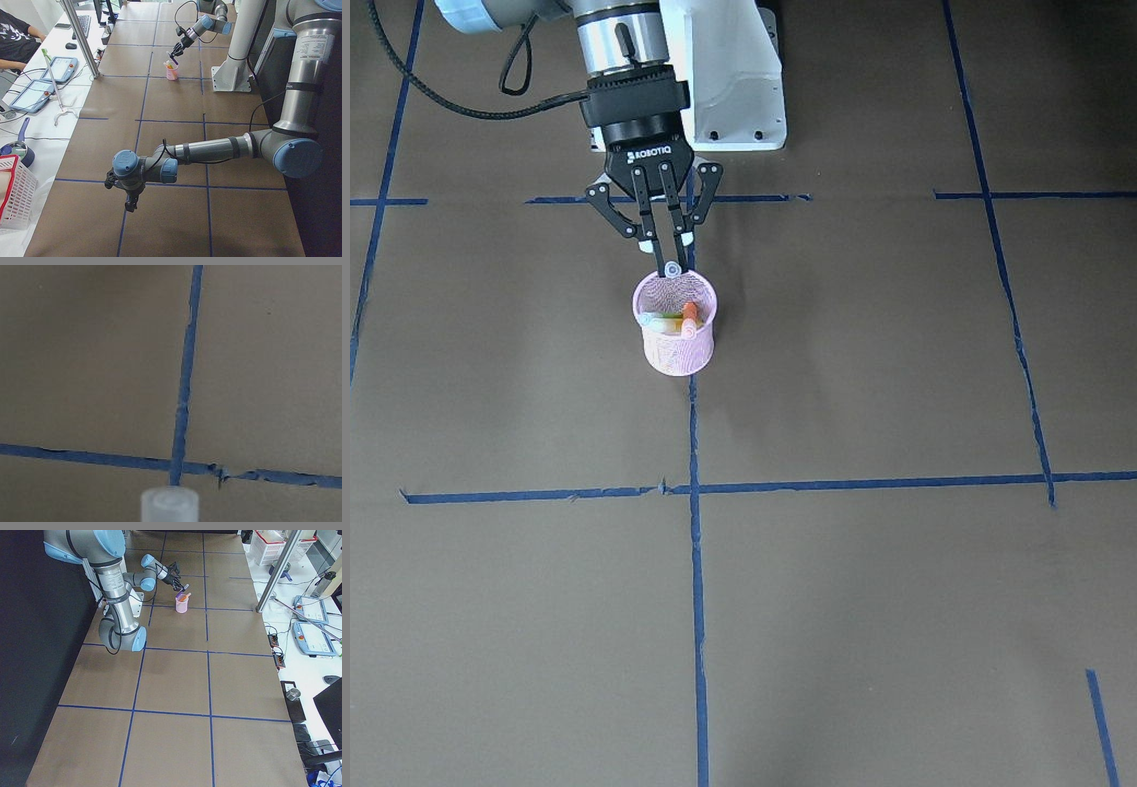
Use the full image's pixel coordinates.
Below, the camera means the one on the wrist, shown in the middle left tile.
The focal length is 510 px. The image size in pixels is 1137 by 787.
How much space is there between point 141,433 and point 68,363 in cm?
10.7

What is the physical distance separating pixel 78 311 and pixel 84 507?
0.734 feet

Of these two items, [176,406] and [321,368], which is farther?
[321,368]

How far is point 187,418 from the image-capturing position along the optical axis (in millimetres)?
424

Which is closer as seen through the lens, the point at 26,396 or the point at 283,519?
the point at 283,519

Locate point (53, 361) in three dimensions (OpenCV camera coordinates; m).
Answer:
(-0.110, -0.030, 0.470)

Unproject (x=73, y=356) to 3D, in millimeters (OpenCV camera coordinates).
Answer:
(-92, -35, 474)

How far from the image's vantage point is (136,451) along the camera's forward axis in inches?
15.83

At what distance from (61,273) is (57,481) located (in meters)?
0.273

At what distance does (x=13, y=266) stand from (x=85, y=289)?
10.3 cm

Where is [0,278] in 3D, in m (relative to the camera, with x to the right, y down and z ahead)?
(-0.193, -0.130, 0.558)

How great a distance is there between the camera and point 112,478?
1.270ft

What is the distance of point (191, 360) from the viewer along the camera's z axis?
468 millimetres

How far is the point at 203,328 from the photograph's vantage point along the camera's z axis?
497mm

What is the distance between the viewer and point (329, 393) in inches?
17.36

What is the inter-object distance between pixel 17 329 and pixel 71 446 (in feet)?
0.527

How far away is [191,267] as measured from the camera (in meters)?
0.563

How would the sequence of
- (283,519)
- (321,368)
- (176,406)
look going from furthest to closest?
1. (321,368)
2. (176,406)
3. (283,519)

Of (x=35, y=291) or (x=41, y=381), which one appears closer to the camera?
(x=41, y=381)

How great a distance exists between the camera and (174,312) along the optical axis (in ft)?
1.681

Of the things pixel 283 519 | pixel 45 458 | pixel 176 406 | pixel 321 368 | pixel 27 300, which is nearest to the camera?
pixel 283 519

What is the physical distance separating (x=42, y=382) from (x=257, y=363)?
19.4 centimetres

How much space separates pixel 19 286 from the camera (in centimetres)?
54.8
